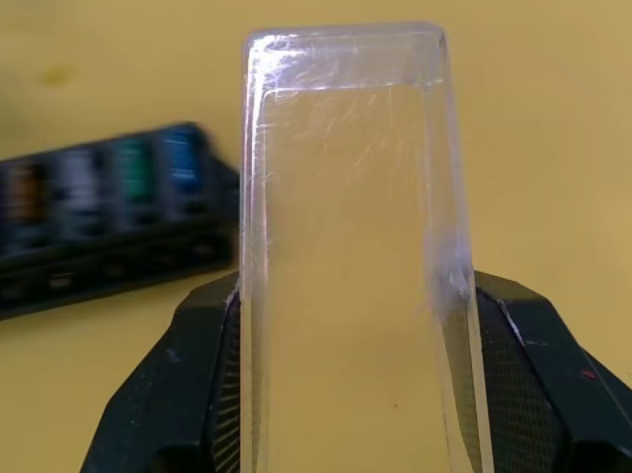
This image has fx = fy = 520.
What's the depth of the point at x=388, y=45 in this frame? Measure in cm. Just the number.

10.2

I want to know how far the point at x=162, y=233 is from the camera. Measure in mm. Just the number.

153

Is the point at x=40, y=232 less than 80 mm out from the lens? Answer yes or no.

No.

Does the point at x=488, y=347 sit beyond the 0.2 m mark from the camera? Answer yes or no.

No.

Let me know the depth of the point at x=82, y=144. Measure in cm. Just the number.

15.6

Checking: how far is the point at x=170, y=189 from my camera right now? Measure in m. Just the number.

0.153

